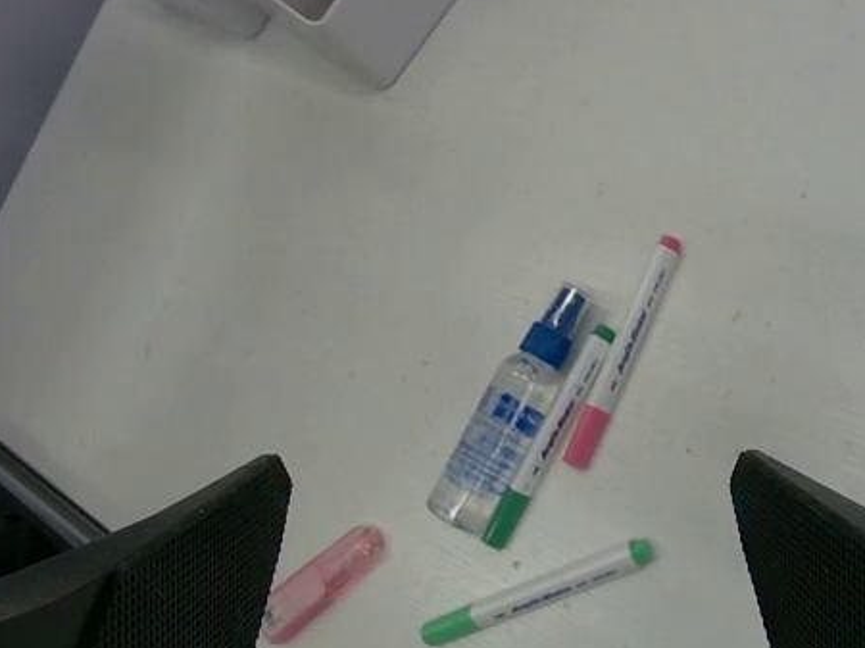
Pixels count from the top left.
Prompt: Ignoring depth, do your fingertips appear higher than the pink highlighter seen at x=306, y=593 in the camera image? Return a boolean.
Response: true

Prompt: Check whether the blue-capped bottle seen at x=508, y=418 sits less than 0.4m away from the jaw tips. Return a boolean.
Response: true

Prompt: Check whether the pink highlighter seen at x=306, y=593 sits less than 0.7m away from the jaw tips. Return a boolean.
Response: true

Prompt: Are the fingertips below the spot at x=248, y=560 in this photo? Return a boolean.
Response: false

